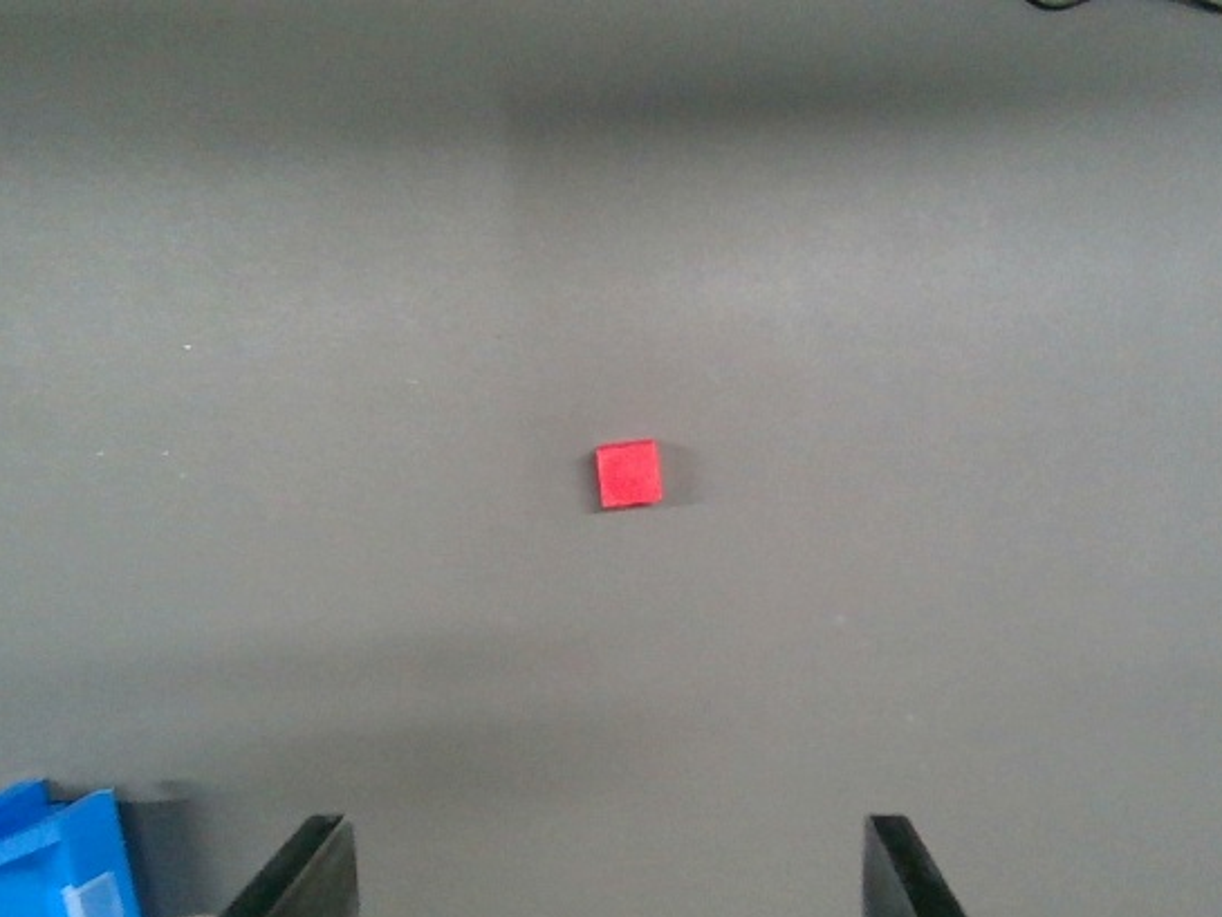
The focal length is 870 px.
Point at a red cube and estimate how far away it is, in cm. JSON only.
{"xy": [631, 471], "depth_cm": 53.6}
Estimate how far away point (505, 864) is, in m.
0.61
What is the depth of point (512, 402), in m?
0.55
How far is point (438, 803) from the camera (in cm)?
60.1
